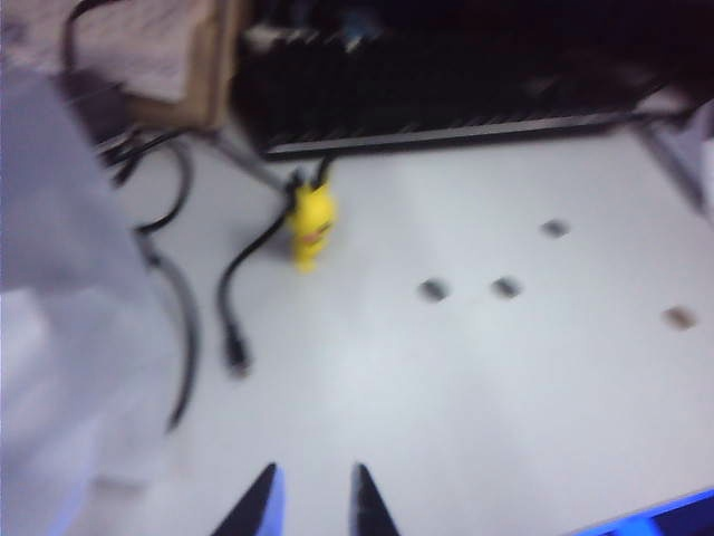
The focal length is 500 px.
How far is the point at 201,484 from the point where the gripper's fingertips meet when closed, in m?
0.16

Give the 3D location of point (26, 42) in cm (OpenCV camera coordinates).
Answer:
(-23.6, -15.7, 35.0)

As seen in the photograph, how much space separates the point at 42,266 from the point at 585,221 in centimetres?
40.9

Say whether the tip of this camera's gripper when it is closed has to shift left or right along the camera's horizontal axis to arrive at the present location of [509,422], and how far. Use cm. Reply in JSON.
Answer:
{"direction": "right", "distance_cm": 9.1}

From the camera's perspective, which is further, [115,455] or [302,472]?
[302,472]

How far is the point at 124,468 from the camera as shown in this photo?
204 mm

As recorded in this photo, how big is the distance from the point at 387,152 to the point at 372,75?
0.07 meters

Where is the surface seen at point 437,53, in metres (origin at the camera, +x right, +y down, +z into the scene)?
(0.073, -0.223, 0.523)

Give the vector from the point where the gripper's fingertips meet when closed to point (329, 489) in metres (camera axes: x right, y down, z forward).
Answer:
(-0.008, 0.067, 0.147)

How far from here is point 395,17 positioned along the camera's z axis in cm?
57.7

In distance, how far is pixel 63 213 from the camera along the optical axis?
25.8 centimetres

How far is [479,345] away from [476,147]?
24.5 centimetres

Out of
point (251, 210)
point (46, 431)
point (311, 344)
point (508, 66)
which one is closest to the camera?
point (46, 431)

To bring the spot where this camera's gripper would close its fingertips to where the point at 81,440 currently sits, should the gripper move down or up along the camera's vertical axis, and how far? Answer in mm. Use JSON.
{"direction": "down", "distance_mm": 27}

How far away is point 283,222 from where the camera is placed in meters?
0.36

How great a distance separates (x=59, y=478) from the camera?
7.31 inches

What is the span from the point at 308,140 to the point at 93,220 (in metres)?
0.19

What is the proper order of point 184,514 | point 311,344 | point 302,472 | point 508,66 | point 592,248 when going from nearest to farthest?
1. point 184,514
2. point 302,472
3. point 311,344
4. point 592,248
5. point 508,66

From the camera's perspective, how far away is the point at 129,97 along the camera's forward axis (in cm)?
38.3

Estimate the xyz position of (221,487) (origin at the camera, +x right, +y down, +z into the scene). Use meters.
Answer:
(-0.066, 0.099, 0.232)

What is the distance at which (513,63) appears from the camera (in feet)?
1.80

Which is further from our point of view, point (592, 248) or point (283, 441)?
point (592, 248)

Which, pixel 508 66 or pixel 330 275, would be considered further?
pixel 508 66

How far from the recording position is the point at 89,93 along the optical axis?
0.33 meters

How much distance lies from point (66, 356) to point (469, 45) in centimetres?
49.5

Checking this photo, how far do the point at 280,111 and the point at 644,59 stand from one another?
2.067ft

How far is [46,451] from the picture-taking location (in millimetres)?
189
